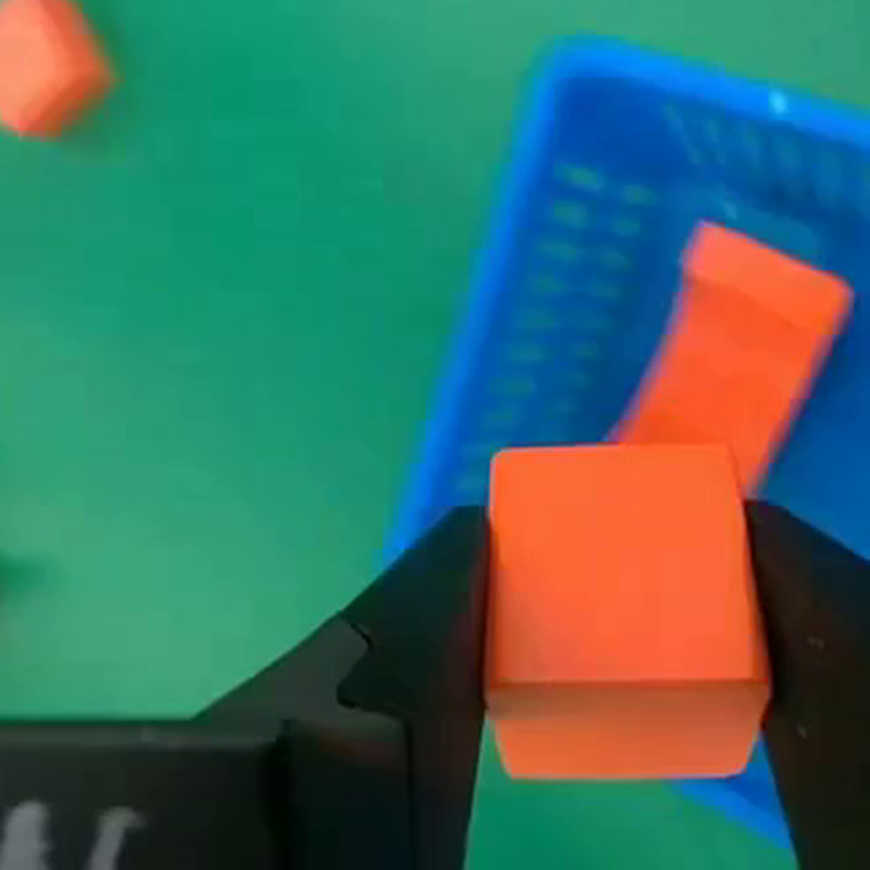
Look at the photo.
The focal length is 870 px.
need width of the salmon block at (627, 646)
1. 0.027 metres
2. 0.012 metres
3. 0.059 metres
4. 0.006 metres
1
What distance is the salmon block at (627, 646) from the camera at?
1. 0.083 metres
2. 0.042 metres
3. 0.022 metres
1
